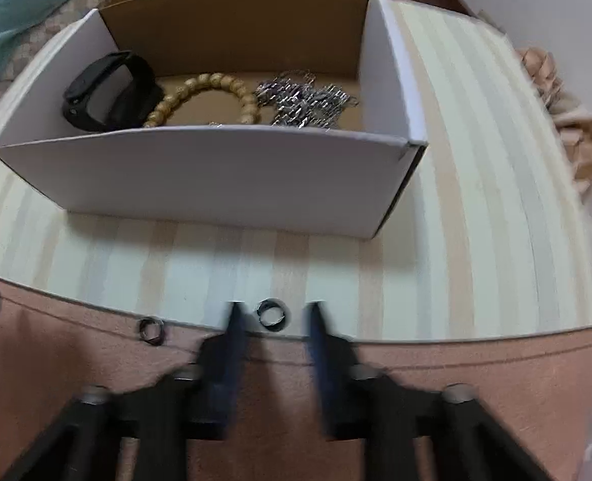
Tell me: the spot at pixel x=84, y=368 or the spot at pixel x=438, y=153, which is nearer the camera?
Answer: The spot at pixel x=84, y=368.
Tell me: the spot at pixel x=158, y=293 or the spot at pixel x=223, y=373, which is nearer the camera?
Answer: The spot at pixel x=223, y=373.
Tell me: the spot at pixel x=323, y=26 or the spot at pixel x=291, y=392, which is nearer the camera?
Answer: The spot at pixel x=291, y=392.
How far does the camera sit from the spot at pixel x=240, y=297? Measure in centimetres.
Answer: 13.5 cm.
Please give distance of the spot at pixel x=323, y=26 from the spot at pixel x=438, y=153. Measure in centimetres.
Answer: 10.0 cm.
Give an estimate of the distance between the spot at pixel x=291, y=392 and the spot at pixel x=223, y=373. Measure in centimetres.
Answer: 5.3 cm.
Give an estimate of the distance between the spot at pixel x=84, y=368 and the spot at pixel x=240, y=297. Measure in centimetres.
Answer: 9.1 cm.
